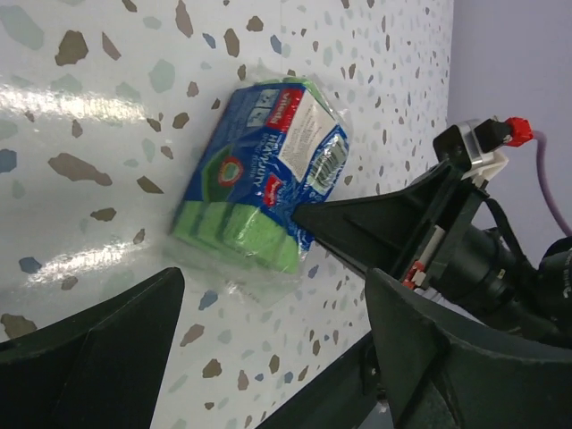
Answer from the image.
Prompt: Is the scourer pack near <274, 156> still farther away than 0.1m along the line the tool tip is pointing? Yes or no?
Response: No.

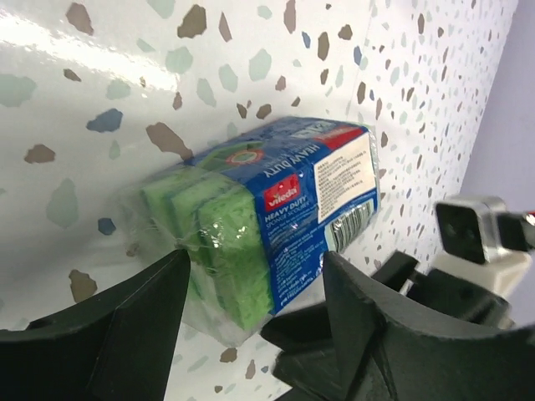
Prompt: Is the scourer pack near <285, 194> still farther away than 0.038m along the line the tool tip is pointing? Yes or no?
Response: No.

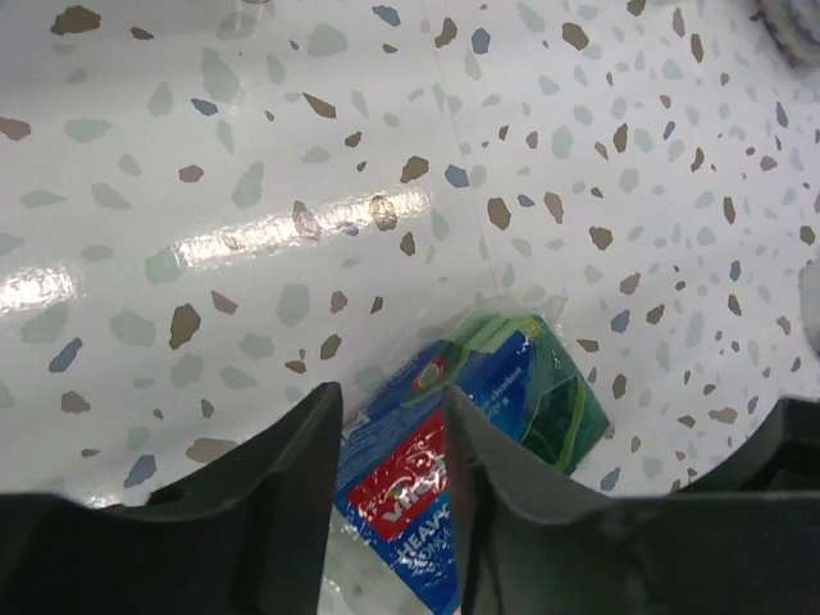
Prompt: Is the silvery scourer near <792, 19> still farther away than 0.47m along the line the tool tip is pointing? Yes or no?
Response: No.

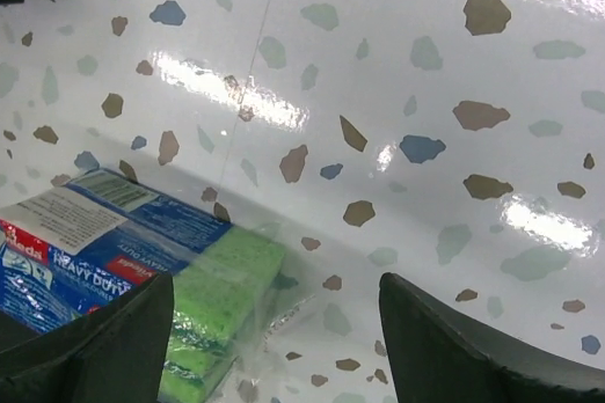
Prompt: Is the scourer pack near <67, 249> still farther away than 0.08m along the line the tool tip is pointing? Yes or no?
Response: No.

